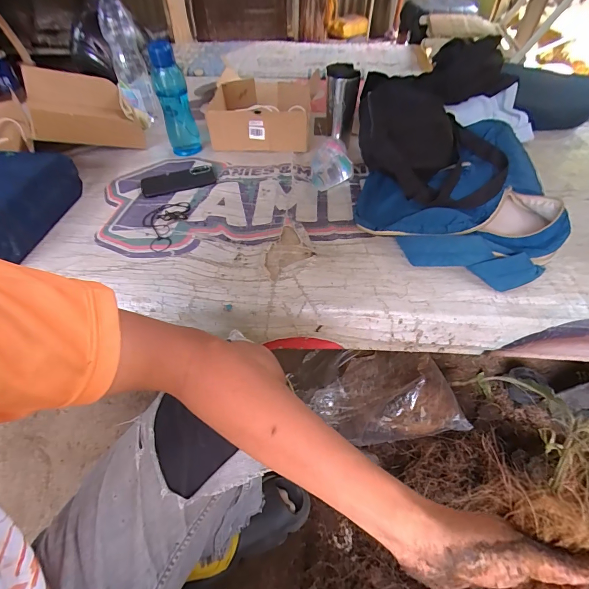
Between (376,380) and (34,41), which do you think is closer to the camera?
(376,380)

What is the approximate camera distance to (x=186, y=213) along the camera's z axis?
694 millimetres

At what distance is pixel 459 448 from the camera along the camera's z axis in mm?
672

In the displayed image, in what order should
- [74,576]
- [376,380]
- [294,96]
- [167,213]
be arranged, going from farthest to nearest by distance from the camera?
[294,96]
[167,213]
[376,380]
[74,576]

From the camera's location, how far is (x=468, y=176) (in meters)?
0.702

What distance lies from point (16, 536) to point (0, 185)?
0.635 meters

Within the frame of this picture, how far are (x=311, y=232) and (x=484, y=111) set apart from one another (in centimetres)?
60.0

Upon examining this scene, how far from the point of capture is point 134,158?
83.7 centimetres

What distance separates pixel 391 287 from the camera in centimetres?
58.5

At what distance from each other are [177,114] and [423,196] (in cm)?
65.1

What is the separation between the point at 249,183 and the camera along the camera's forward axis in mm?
782

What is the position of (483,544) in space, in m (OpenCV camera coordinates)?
(0.128, 0.170, 0.228)

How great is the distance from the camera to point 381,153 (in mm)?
693

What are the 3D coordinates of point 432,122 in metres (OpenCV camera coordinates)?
(0.284, -0.353, 0.691)

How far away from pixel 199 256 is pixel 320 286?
23.6cm

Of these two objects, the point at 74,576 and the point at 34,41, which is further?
the point at 34,41

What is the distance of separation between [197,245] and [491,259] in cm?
52.7

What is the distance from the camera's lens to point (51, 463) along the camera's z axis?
72.1 centimetres

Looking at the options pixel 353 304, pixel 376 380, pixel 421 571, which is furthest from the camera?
pixel 376 380

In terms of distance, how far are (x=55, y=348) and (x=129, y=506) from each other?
242 millimetres

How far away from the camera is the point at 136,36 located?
3.309 ft

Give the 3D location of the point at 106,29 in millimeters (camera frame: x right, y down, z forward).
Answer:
(-480, -675, 857)

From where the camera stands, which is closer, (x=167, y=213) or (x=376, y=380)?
(x=376, y=380)
